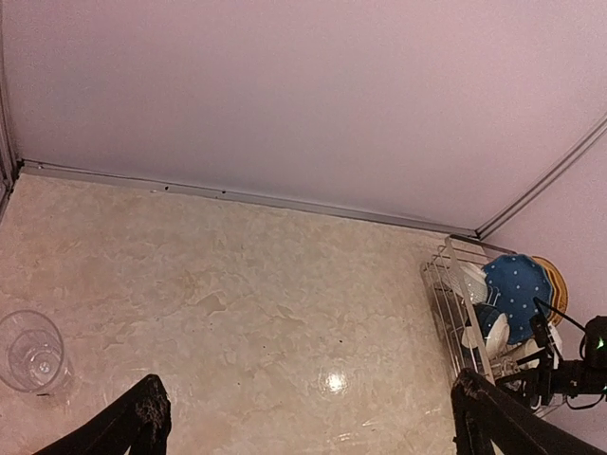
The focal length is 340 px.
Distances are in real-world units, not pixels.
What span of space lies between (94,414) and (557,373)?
0.639m

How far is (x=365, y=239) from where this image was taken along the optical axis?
0.671 metres

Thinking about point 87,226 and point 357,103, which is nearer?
point 87,226

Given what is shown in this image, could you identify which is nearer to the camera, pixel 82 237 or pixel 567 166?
pixel 82 237

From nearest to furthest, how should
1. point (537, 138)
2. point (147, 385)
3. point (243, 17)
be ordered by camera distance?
point (147, 385) < point (243, 17) < point (537, 138)

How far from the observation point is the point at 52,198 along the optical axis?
408mm

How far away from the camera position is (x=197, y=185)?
1.880 feet

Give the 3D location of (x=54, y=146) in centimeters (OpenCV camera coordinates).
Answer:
(-40.2, -13.1, 42.3)

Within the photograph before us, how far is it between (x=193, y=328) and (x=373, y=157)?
426mm

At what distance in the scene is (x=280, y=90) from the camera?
0.450m

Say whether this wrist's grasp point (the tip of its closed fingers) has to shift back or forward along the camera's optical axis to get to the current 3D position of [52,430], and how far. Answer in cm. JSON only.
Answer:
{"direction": "forward", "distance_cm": 15.8}

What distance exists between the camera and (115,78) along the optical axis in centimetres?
36.8

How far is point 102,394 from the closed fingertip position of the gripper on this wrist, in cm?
35.0

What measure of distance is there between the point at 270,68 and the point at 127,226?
1.001 ft

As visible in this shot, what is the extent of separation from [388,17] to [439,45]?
0.326ft

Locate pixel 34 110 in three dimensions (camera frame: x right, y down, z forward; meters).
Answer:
(-0.398, -0.174, 0.359)

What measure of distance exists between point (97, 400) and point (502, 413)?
40.5 centimetres

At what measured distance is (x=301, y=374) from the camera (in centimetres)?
44.2

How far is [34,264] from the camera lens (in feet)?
1.137

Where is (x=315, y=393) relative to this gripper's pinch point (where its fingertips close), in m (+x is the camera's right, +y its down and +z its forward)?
(0.014, 0.182, 0.339)

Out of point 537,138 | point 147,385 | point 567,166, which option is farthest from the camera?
point 567,166

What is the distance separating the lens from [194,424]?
1.117ft

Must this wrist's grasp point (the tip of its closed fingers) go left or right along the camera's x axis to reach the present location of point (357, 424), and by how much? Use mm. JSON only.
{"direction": "right", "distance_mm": 75}

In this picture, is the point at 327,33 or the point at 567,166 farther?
the point at 567,166

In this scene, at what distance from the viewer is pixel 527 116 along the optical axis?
0.566 m

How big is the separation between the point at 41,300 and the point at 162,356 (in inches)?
7.03

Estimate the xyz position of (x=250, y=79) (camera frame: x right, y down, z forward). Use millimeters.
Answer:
(-74, -205, 426)
